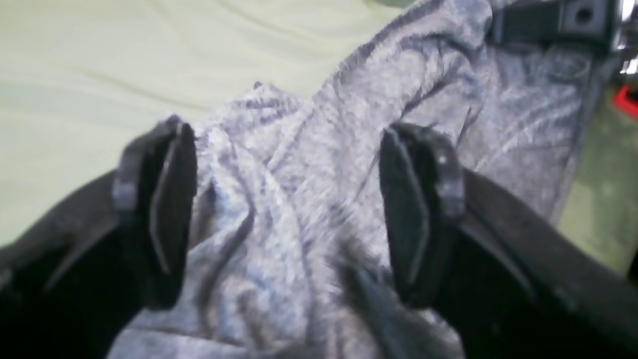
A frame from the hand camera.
How far into the scene is point (328,71), counting from the camera?
A. 321 millimeters
B. 147 millimeters
C. 68 millimeters
D. 700 millimeters
Answer: A
Depth of point (311,187) from the viewer?
A. 356 millimeters
B. 233 millimeters
Answer: B
Find how much deeper point (27,104) is than point (316,263) in this image.
A. 167 millimeters
B. 78 millimeters
C. 17 millimeters
D. 36 millimeters
Answer: D
the depth at point (42,211)?
A. 583 millimeters
B. 212 millimeters
C. 352 millimeters
Answer: B
Find out if point (198,284) is farther than 100 millimeters from the camera
A. No
B. Yes
Answer: B
What is the distance between the camera and point (358,297)?
A. 202 millimeters
B. 35 millimeters
C. 63 millimeters
D. 113 millimeters
Answer: A
distance point (42,211) and point (358,297)
A. 362 millimeters
B. 166 millimeters
Answer: B
